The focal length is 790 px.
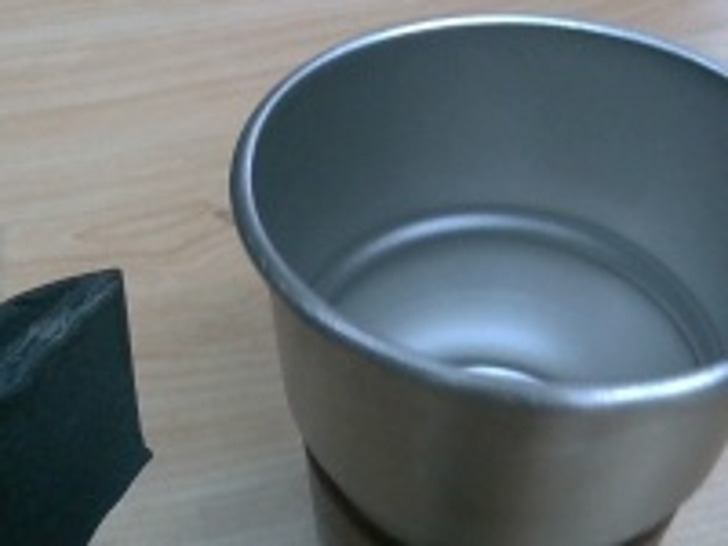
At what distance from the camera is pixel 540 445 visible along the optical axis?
0.083 m

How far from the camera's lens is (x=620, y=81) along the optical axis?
0.421 feet

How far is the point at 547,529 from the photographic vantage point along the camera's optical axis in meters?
0.099

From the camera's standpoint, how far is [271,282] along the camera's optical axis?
0.290ft

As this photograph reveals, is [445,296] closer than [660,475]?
No

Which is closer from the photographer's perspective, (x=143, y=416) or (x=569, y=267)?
(x=569, y=267)

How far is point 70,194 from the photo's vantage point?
0.231 m

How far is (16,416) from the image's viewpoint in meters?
0.070

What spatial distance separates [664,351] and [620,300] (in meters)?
0.013

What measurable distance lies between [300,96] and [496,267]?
0.057 metres

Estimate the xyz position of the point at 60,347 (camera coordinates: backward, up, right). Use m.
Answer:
(-0.077, -0.007, -0.029)

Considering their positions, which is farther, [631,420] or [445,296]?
[445,296]

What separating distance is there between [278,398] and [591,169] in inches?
3.35

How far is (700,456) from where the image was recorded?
0.094m

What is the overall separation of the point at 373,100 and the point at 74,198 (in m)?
0.130

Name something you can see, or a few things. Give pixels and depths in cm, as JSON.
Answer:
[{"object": "steel cup", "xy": [540, 314], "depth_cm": 15.6}]

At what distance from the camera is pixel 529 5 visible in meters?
0.309

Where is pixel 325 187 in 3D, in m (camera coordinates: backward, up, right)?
(-0.132, 0.014, -0.006)
